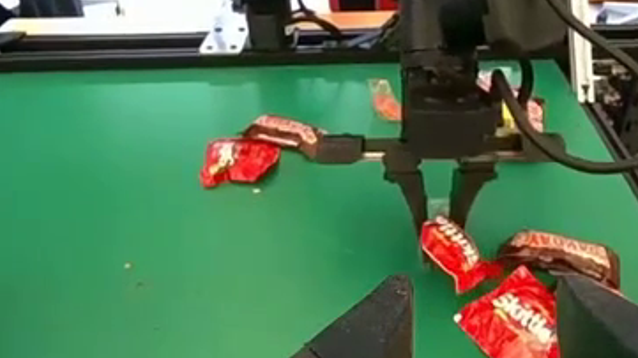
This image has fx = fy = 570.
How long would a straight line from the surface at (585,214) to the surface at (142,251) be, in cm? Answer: roughly 37.1 cm
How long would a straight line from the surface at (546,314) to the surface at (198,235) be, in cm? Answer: roughly 28.5 cm
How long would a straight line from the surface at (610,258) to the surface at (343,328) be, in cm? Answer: roughly 39.2 cm
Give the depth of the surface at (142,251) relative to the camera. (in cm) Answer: roughly 48.4 cm
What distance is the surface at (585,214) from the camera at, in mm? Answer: roughly 467 mm
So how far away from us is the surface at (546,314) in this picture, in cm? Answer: roughly 36.7 cm
